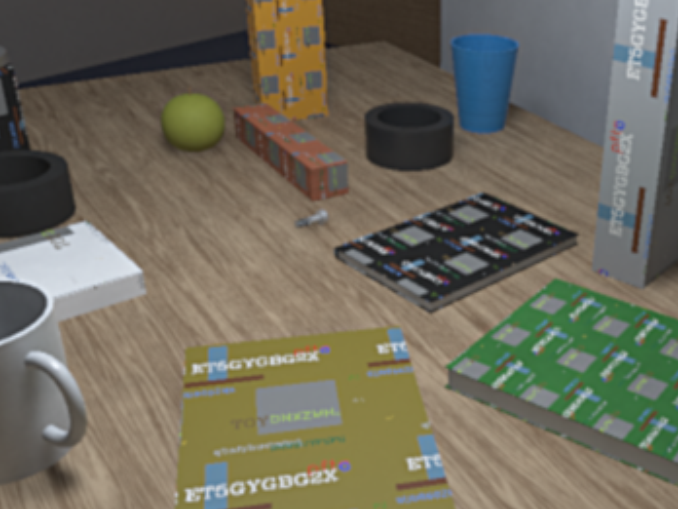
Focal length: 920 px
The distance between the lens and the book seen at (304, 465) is 60.7 centimetres.
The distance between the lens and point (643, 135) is 74.6 centimetres.
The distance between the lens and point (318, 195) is 99.5 centimetres.
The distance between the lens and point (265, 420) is 65.2 centimetres.
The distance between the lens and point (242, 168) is 108.2 centimetres.
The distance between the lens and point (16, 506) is 61.1 centimetres.
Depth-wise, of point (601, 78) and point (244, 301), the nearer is point (244, 301).
